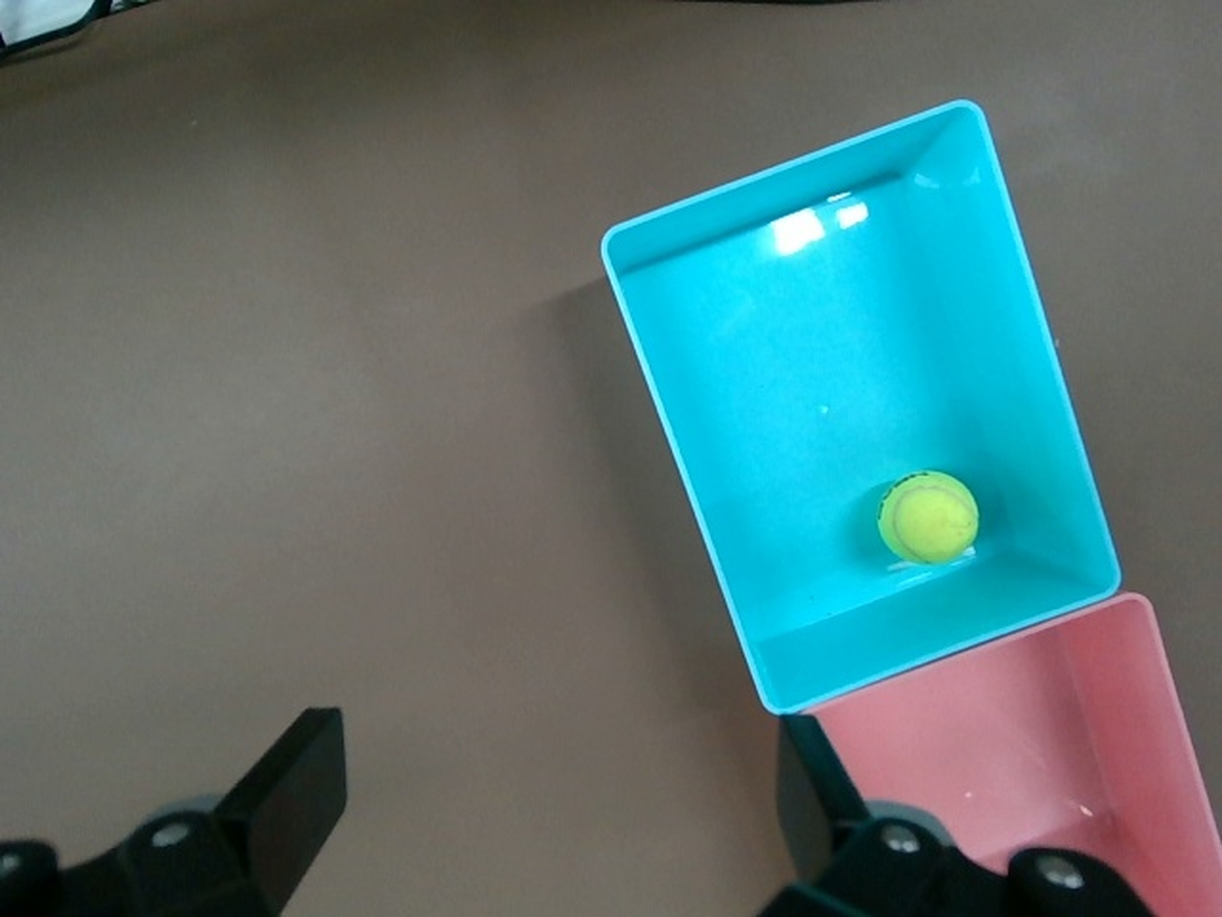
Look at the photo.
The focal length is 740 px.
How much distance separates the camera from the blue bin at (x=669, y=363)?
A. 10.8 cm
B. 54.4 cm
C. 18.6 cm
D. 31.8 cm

B

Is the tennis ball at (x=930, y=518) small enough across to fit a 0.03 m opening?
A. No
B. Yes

A

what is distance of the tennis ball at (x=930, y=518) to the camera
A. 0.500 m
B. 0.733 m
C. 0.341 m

A

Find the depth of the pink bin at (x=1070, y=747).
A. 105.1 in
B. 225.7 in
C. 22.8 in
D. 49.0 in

C

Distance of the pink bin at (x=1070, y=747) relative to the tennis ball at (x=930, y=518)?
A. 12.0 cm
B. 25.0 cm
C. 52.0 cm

B

